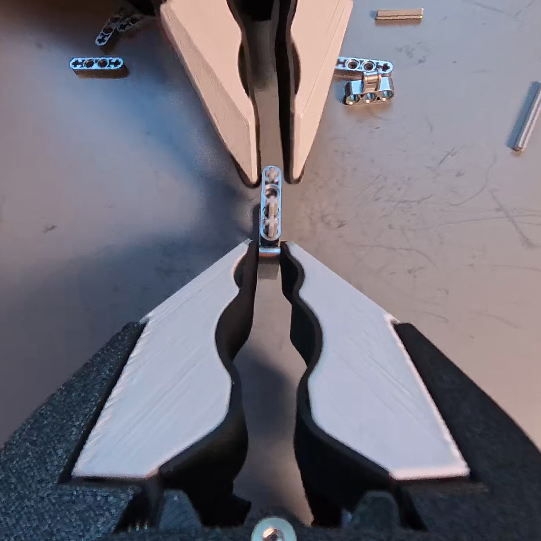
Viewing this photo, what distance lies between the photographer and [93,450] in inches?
2.60

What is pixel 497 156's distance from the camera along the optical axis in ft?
0.599

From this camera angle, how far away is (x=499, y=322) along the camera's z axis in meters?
0.158

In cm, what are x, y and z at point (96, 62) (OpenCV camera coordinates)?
(-9.6, -11.4, 22.5)

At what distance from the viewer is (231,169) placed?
197 mm

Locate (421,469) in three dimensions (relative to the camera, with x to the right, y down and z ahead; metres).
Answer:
(0.025, 0.033, 0.063)

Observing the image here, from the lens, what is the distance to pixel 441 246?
171 mm

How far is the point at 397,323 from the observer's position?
0.096 meters

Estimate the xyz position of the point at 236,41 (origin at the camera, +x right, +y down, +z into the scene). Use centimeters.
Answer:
(-1.1, -7.7, 13.7)

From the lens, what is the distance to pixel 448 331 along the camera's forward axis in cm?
15.9

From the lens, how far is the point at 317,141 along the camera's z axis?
0.197 metres

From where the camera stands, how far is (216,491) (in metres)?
0.073
